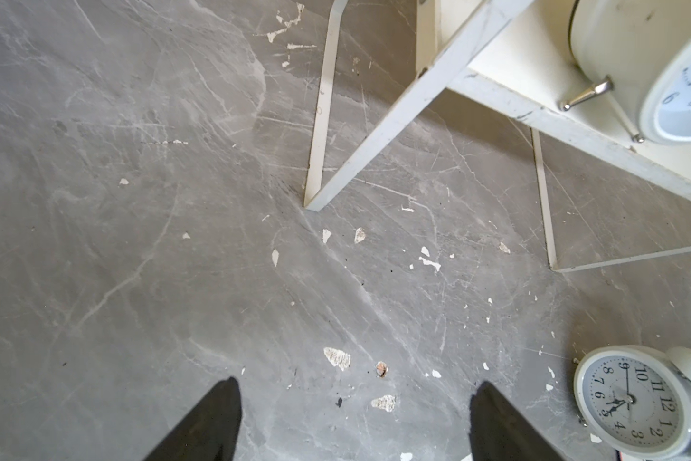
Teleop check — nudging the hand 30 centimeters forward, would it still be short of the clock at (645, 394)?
No
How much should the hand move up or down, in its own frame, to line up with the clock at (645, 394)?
Down by 16.8 centimeters
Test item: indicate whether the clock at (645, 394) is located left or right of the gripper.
Right
